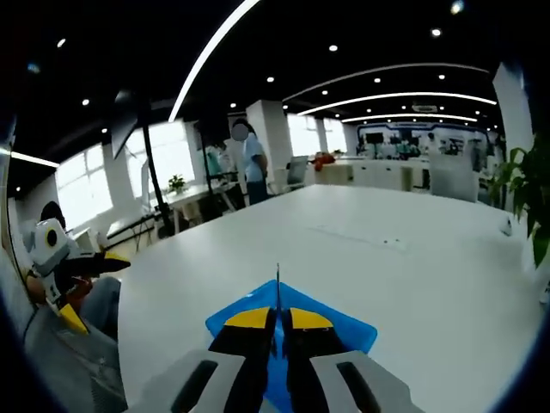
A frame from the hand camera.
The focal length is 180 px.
direct distance point (296, 317)–point (269, 265) (centimetres):
30.2
point (369, 181) minus point (296, 317) depth (centimetres):
224.4
camera-to-point (368, 337) distance (centimetres):
13.8
distance from camera to point (129, 178) (centimetres):
309.8
